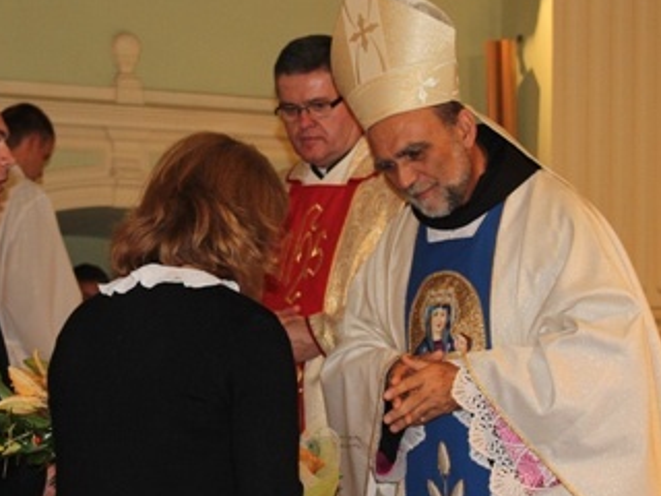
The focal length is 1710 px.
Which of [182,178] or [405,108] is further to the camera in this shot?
[405,108]

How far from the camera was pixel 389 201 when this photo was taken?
166 inches

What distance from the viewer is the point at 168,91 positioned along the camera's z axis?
7995mm

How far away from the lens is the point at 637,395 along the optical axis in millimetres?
3197

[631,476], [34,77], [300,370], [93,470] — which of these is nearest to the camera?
[93,470]

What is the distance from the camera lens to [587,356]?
10.4 feet

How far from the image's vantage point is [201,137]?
274cm

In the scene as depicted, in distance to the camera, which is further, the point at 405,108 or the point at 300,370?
the point at 300,370

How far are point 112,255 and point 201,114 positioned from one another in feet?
17.9

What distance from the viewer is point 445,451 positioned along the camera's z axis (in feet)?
11.3

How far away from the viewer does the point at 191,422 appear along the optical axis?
2452mm

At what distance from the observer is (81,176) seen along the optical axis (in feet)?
25.4

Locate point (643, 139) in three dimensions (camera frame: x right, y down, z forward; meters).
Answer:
(1.56, -0.54, 8.64)

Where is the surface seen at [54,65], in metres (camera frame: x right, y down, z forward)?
(-1.25, -0.83, 7.67)

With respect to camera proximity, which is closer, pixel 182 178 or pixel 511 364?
pixel 182 178

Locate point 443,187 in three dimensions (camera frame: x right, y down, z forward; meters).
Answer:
(0.22, -0.12, 3.40)

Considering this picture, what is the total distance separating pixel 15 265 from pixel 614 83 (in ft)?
13.2

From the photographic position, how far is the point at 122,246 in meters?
2.60

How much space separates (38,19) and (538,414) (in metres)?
4.94

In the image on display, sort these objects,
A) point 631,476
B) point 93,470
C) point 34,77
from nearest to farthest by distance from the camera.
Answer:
point 93,470 → point 631,476 → point 34,77

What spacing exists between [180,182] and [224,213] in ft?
0.29

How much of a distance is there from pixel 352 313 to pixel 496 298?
476 millimetres

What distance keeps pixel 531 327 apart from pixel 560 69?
17.5ft
